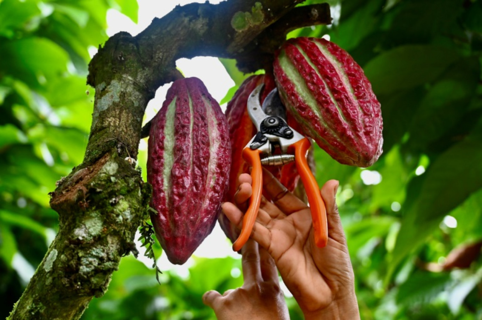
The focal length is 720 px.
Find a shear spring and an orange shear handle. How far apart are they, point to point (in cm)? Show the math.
Shear spring: pixel (277, 159), depth ≈ 83.8 cm
Orange shear handle: pixel (311, 192), depth ≈ 82.1 cm
Difference in the image plane ≈ 5.3 cm
Depth difference = 83.8 − 82.1 = 1.7 cm
Total distance = √(difference in the image plane² + depth difference²) = √(5.3² + 1.7²) = 5.6 cm
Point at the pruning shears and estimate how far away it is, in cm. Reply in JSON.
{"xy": [267, 156], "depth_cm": 85.0}
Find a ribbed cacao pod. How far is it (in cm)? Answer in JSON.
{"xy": [187, 167], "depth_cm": 79.4}
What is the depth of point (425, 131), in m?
1.22
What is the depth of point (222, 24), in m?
0.89
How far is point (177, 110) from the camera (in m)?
0.83
